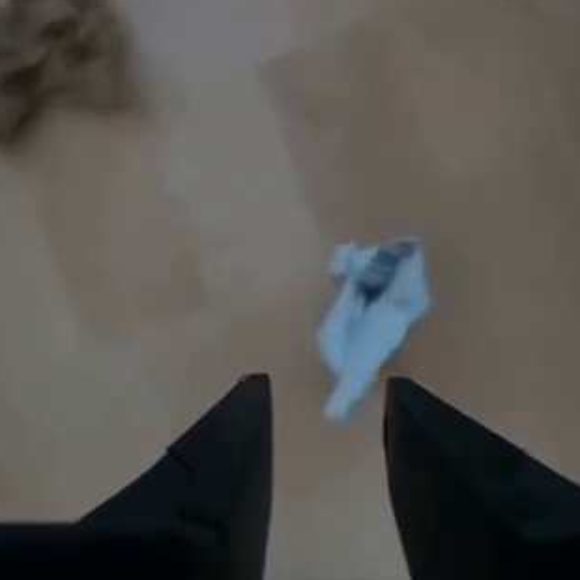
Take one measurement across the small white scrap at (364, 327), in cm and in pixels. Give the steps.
Actual size ≈ 2.6 cm
Edge pixels: (323, 320), (404, 335)
Size in pixels = √((404 - 323)² + (335 - 320)²) = 82 px
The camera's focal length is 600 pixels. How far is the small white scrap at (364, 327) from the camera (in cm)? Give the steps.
Depth = focal length · actual size / size in pixels = 600 · 2.6 / 82 = 19.0 cm
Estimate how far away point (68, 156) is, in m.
0.204
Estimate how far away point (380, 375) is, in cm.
19.9
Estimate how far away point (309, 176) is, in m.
0.197
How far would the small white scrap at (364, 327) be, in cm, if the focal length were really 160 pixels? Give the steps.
Depth = focal length · actual size / size in pixels = 160 · 2.6 / 82 = 5.1 cm
